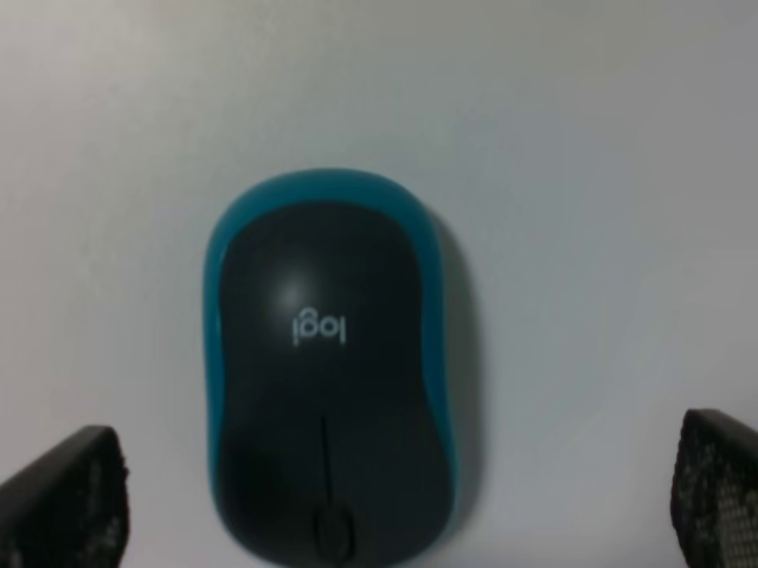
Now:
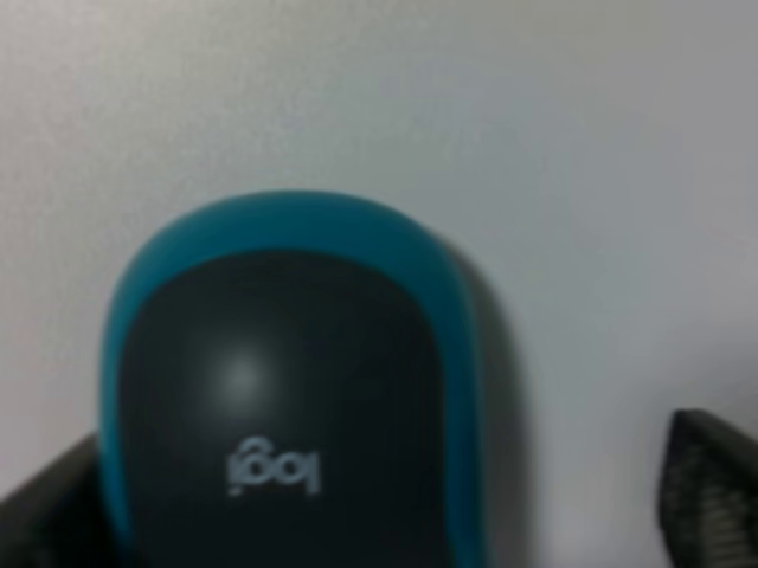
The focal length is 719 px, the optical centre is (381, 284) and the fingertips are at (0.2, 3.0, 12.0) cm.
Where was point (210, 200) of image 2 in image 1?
[269, 177]
